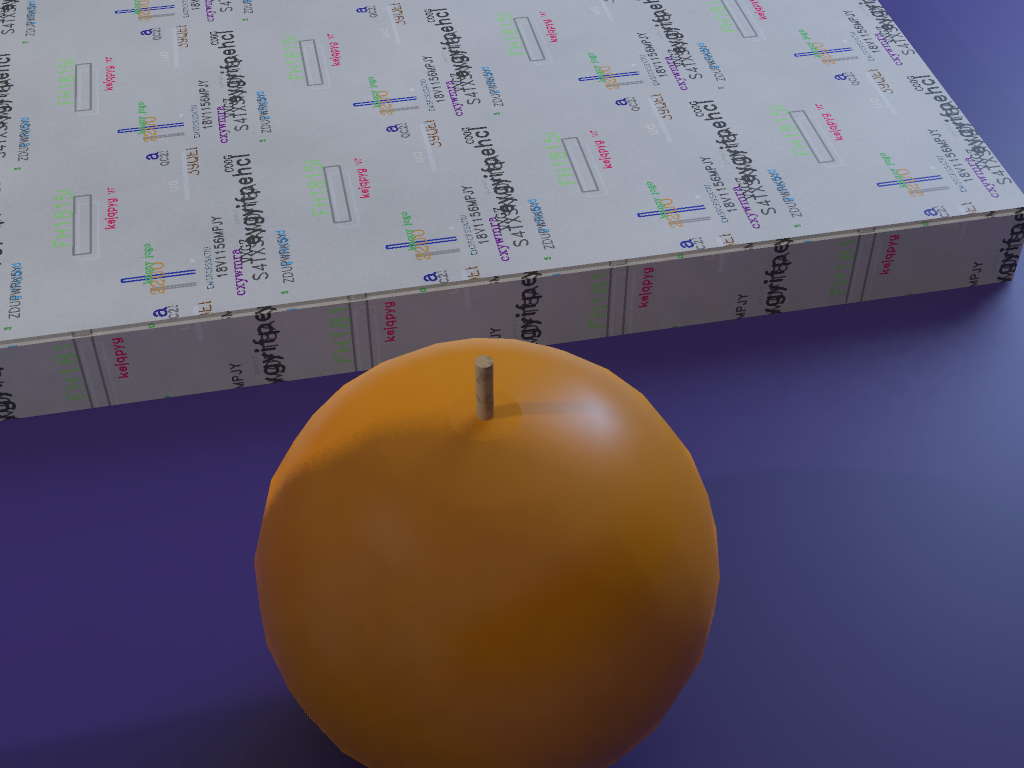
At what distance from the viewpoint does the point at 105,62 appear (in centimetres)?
35.8

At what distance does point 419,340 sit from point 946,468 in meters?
0.11

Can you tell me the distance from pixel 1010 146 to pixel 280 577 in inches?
9.38

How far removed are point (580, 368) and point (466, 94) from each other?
14.4 cm

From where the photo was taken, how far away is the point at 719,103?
0.34 metres

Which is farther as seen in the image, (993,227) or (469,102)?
(469,102)

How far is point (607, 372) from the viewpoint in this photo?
0.748 ft

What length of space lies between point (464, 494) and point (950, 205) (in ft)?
0.54

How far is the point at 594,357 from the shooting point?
0.31m

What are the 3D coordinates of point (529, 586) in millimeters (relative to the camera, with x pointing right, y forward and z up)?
(2, 196, -27)

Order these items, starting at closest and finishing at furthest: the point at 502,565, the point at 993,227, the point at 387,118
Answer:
the point at 502,565
the point at 993,227
the point at 387,118

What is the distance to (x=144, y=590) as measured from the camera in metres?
0.27

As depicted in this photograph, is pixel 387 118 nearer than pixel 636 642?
No

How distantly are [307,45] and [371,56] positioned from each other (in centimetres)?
1.7

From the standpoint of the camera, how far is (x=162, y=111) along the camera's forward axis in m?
0.34

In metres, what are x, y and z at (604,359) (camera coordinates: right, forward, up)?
(0.019, 0.312, 0.005)

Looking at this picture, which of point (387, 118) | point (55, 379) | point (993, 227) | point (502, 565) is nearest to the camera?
point (502, 565)

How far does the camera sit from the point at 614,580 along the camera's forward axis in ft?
0.66

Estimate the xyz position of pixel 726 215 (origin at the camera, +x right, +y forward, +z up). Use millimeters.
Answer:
(46, 315, 36)

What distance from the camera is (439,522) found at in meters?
0.20

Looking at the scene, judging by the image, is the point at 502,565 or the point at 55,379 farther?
the point at 55,379

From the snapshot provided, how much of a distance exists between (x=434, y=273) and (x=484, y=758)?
122 mm

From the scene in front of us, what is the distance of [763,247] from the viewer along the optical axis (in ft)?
1.01
